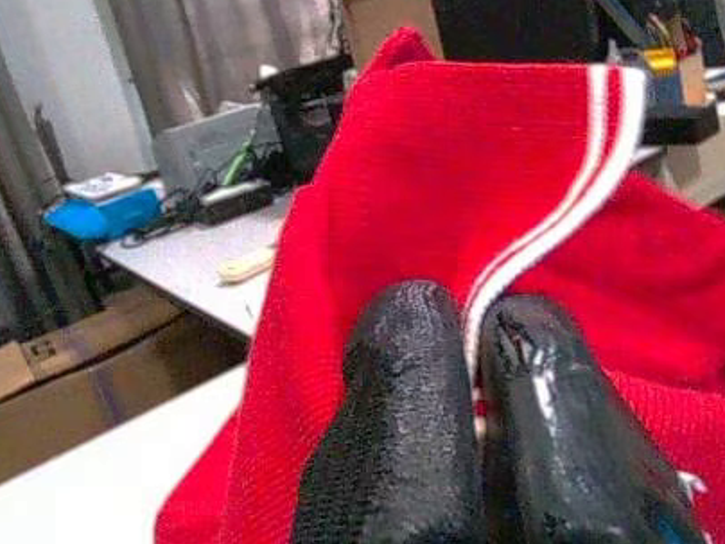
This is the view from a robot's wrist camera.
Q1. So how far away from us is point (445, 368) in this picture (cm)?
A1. 7.2

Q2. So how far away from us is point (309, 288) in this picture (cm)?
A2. 11.2

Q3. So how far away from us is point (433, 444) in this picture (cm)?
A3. 6.3

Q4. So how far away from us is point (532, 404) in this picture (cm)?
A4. 7.0

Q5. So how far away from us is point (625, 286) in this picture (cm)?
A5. 14.5

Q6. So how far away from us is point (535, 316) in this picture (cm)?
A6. 8.3

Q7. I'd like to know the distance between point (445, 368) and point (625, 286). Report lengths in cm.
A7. 8.6

